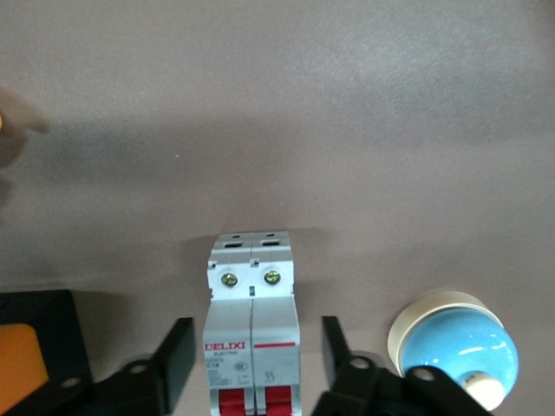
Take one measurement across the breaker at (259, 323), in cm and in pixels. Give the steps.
Real span ≈ 3.5 cm
Edges: (204, 324), (298, 323)
Apparent span = √((298 − 204)² + (324 − 323)²) = 94 px
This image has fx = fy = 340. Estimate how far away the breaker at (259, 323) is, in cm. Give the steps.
Distance = focal length × real span ÷ apparent span = 340 × 3.5 ÷ 94 = 12.7 cm
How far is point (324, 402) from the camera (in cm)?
8.7
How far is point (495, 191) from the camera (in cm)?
17.5
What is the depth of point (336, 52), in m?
0.153
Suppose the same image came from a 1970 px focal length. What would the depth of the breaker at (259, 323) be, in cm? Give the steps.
Distance = focal length × real span ÷ apparent span = 1970 × 3.5 ÷ 94 = 73.4 cm
